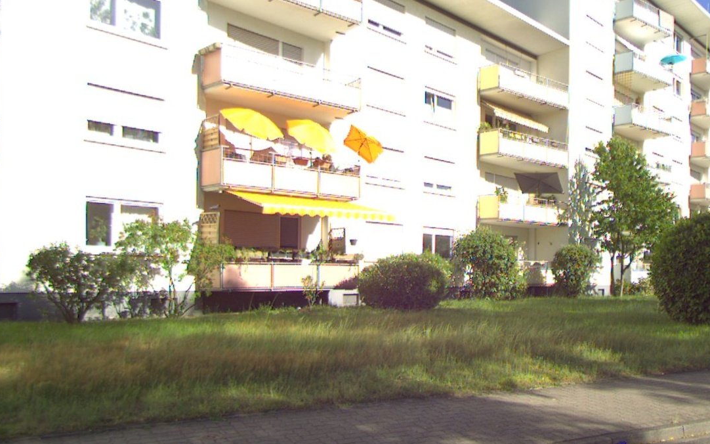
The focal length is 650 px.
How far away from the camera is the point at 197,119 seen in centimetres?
1932

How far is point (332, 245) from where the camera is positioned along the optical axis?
20.3 meters

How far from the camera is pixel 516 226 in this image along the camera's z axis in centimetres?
3167

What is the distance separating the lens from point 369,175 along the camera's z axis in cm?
2421

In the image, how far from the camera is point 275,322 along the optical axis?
11978 millimetres

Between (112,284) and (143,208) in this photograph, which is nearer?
(112,284)

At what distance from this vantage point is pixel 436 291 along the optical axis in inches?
732

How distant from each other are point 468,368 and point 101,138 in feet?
42.2

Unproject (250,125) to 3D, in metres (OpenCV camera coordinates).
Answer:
(-2.82, -2.51, 18.25)

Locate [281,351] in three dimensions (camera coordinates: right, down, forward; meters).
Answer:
(-0.90, 1.54, 8.03)

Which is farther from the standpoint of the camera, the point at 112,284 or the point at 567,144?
the point at 567,144

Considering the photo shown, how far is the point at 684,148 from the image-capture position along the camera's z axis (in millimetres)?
43037

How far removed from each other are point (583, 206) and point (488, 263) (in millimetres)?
10352

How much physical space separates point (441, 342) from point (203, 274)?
28.2ft

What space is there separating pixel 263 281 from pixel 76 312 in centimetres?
572

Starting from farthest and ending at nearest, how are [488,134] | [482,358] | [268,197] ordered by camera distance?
[488,134]
[268,197]
[482,358]

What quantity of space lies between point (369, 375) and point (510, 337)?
285 cm

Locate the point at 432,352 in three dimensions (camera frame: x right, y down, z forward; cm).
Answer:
(106, 169, 860)

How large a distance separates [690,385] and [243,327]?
22.7 ft

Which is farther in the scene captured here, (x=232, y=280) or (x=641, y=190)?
(x=641, y=190)

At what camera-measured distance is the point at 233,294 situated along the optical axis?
20.3 meters

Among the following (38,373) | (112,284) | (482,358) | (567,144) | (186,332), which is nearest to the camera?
(38,373)

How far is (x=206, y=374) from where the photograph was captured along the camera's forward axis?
7.28m
